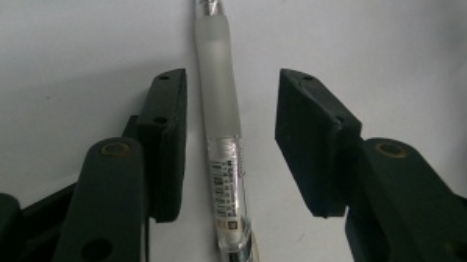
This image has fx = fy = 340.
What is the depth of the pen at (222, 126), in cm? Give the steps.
Physical size ≈ 1.2 cm
Opposite edges: (204, 129), (240, 124)
Size in pixels = √((240 - 204)² + (129 - 124)²) = 36 px
Depth = focal length · physical size / size in pixels = 340 · 1.2 / 36 = 11.3 cm
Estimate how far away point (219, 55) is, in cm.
10.5
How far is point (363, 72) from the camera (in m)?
0.163
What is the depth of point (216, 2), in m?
0.108
